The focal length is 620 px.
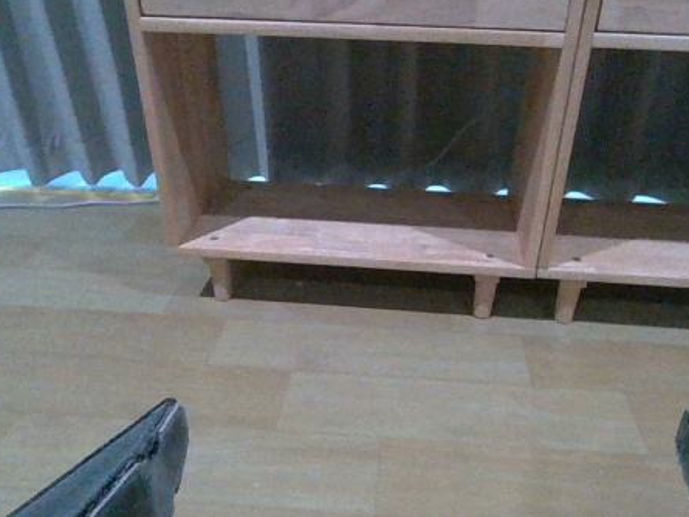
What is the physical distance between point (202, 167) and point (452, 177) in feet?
1.71

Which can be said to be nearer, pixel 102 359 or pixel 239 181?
pixel 102 359

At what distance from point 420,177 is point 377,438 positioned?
0.67 m

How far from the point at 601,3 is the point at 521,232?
0.40 m

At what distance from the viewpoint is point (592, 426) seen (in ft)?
2.65

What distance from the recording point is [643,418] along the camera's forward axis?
2.685 feet

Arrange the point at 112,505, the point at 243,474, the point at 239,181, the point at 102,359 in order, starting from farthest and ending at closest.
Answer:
1. the point at 239,181
2. the point at 102,359
3. the point at 243,474
4. the point at 112,505

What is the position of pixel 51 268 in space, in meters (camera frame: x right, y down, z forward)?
(-0.536, 0.020, 1.158)

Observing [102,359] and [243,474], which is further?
[102,359]

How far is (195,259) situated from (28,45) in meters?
0.60

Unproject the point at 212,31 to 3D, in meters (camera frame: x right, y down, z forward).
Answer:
(-0.177, -0.305, 0.861)

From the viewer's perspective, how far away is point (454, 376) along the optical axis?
2.950 feet

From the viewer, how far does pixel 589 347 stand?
0.95 meters

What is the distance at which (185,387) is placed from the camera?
88.4 centimetres

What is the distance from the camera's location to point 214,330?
99.8cm

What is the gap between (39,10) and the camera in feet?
4.17

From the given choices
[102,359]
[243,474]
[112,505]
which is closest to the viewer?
[112,505]

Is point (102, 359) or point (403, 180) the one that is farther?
point (403, 180)

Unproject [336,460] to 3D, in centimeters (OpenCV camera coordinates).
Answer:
(-1.0, 25.5, 76.6)

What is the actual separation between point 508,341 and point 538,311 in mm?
106

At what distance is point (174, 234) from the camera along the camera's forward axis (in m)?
1.04

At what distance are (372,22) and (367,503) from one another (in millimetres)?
606

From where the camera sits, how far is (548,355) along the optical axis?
3.076 feet
